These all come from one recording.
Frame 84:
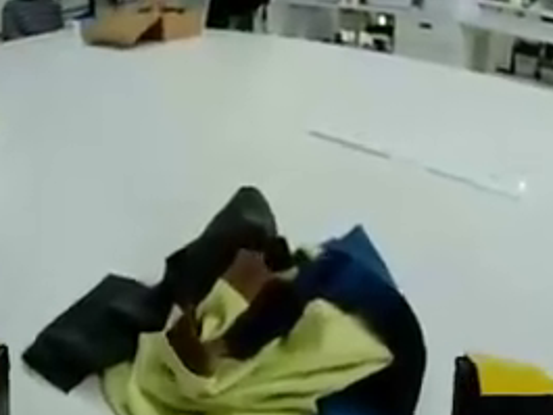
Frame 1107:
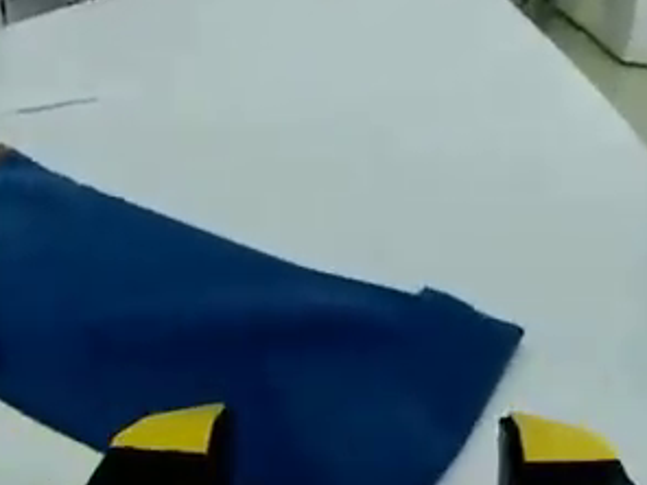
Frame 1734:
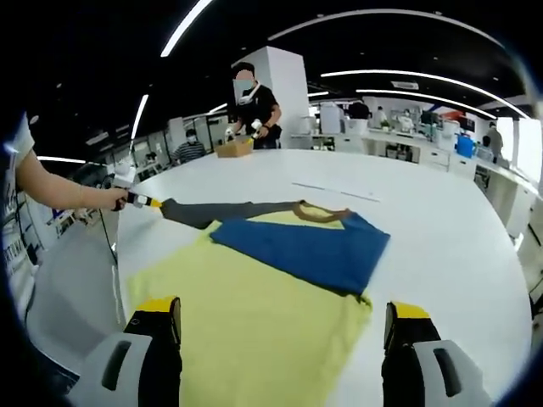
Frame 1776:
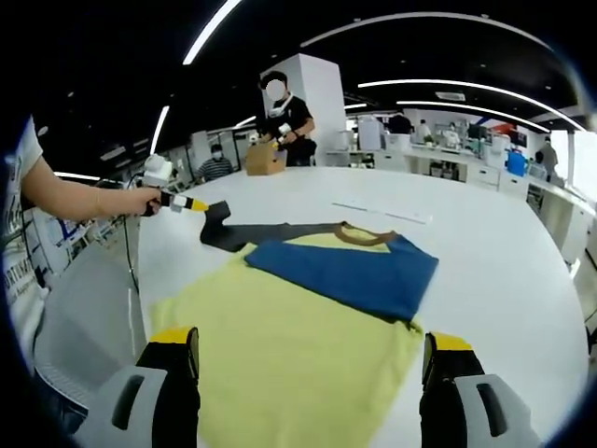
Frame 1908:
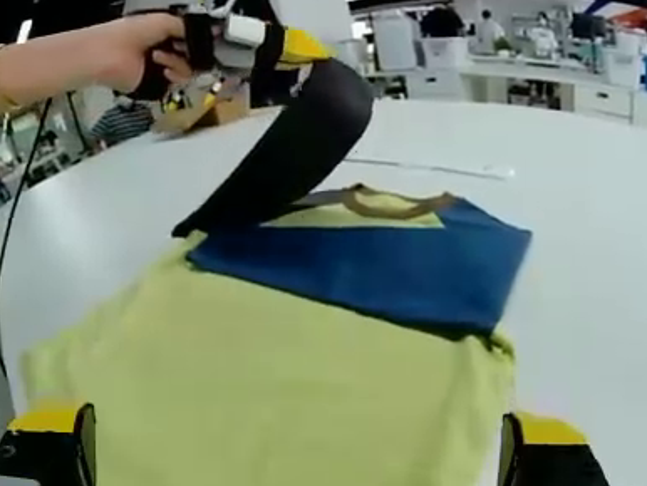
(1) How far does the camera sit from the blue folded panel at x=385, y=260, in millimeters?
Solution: 306 millimeters
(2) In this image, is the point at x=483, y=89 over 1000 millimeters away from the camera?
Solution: yep
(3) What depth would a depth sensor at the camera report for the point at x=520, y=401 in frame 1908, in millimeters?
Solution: 168 millimeters
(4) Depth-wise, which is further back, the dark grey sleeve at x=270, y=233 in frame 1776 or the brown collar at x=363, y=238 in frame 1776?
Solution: the dark grey sleeve
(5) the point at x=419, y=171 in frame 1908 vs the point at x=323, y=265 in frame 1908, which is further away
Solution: the point at x=419, y=171 in frame 1908
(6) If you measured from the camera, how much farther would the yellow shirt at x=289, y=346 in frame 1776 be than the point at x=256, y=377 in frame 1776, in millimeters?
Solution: 35 millimeters
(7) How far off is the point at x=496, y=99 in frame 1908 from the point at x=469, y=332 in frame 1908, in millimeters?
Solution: 4460 millimeters
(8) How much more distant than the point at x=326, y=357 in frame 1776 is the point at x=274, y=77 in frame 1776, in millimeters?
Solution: 1034 millimeters
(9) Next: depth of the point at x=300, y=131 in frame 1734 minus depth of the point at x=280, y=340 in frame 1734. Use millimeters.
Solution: 2396 millimeters
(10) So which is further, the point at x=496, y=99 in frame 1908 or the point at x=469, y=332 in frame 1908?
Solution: the point at x=496, y=99 in frame 1908
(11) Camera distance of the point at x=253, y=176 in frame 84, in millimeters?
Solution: 494 millimeters
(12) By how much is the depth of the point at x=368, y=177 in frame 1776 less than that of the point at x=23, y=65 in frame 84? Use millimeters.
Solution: 174 millimeters
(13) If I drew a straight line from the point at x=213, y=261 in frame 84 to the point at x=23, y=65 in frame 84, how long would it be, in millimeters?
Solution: 1118 millimeters
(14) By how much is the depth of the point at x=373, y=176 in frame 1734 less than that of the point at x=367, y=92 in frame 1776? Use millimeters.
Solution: 4005 millimeters
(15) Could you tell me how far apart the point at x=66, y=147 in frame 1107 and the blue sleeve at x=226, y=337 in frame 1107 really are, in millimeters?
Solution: 255 millimeters
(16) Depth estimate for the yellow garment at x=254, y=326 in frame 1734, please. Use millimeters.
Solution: 185 millimeters
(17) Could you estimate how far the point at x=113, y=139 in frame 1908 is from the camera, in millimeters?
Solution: 2344 millimeters
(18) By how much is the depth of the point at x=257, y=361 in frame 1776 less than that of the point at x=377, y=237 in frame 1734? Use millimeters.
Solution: 100 millimeters
